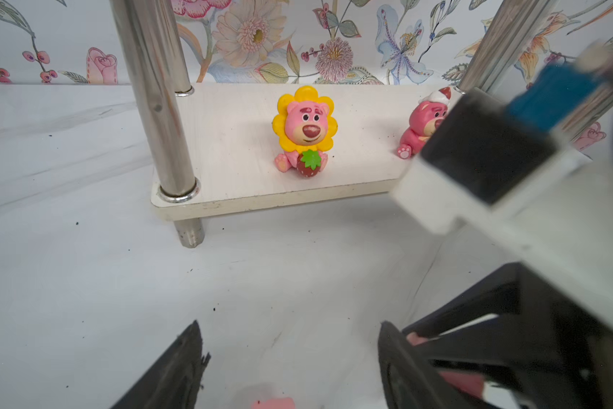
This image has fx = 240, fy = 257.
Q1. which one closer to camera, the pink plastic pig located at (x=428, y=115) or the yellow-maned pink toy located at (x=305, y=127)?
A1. the yellow-maned pink toy

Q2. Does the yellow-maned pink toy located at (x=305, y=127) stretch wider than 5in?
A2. no

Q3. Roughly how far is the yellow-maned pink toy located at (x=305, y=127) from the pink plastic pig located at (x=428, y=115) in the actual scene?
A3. 13.2cm

